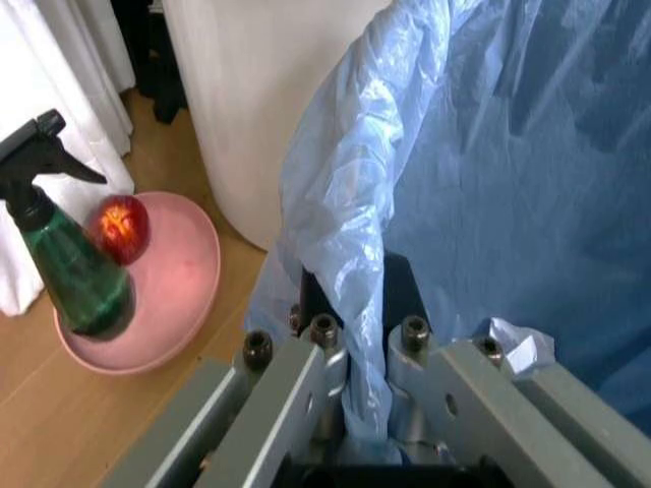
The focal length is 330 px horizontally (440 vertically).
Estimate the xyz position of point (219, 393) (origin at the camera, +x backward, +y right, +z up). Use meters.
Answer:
(-0.077, -0.024, -0.026)

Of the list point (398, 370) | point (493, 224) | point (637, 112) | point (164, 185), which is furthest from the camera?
point (164, 185)

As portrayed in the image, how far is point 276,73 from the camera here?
0.970 feet

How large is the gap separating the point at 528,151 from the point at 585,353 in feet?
0.380

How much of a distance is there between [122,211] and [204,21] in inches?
9.06

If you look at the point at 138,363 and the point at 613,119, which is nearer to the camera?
the point at 613,119

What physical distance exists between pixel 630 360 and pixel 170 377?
45.0cm

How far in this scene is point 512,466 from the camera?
61mm

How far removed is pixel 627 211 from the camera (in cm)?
18.7

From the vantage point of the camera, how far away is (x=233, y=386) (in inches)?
3.20

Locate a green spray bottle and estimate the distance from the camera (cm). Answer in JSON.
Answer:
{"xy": [71, 275], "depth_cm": 35.1}

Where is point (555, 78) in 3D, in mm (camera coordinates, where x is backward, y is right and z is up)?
(-173, 125, 67)

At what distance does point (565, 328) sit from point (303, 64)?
25.4cm

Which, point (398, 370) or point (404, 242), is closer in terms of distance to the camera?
point (398, 370)

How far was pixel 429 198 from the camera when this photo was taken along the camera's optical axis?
215 millimetres

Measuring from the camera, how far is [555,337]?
231 mm

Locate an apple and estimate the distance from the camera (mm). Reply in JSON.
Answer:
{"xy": [123, 229], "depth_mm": 416}

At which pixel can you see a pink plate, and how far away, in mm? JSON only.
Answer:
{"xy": [184, 294], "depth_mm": 450}

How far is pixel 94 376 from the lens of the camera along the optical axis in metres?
0.409

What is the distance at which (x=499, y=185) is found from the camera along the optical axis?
0.678 ft
